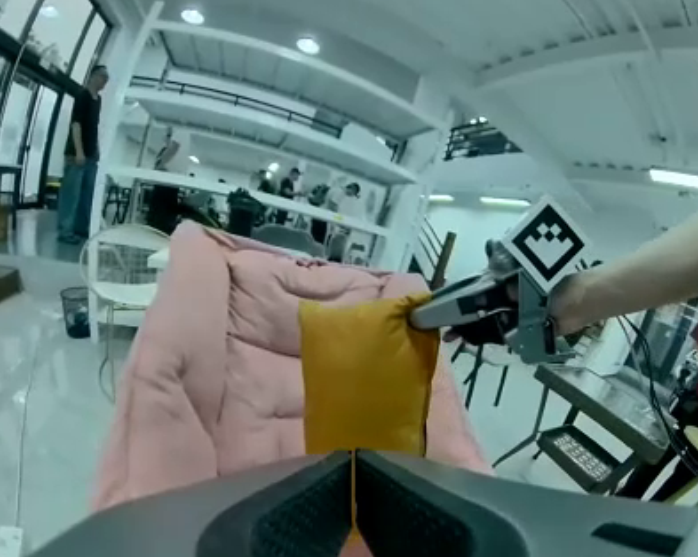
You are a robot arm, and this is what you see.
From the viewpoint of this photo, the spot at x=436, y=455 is 17.5 in away.
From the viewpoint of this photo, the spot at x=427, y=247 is 212.2 in away.
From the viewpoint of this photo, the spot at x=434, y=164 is 74.0 in away.
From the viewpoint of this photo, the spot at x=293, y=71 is 60.3 in away.
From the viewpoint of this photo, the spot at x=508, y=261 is 9.3 in away.
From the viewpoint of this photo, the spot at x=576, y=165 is 119.1 in away.
